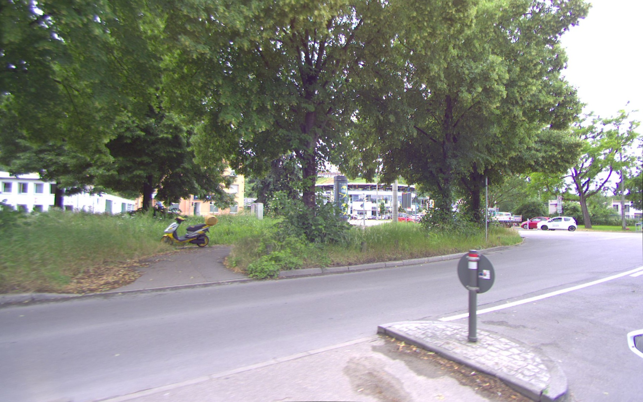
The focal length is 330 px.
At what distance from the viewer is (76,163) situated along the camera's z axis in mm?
18137

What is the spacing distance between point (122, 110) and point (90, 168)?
8026mm

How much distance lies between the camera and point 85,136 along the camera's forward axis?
11.0 m

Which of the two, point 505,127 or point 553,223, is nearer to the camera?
point 505,127

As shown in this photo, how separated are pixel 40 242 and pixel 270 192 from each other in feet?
71.5

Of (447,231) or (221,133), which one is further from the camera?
(447,231)

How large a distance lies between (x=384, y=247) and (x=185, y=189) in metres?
14.0

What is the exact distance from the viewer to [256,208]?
2461 cm

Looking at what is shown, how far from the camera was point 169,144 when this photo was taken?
19.3m

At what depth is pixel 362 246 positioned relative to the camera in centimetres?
992

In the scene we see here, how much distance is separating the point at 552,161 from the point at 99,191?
26.3m

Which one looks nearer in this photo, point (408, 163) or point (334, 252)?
point (334, 252)

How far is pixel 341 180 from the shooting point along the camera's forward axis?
110ft

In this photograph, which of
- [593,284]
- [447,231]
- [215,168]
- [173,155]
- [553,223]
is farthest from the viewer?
[553,223]

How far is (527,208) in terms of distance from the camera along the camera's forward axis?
60400 mm

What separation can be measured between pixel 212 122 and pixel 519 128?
14.4m

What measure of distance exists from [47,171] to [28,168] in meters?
1.83

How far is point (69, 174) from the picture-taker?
1788cm

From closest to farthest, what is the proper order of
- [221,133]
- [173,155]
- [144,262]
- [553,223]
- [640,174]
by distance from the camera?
1. [144,262]
2. [221,133]
3. [173,155]
4. [553,223]
5. [640,174]

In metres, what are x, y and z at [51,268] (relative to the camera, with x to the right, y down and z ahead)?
(-5.24, 1.20, 6.34)

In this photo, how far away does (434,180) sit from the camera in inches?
621

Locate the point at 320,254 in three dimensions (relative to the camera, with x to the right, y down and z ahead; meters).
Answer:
(-0.08, 1.35, 9.01)

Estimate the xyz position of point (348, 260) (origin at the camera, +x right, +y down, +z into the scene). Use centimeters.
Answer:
(70, 154, 929)
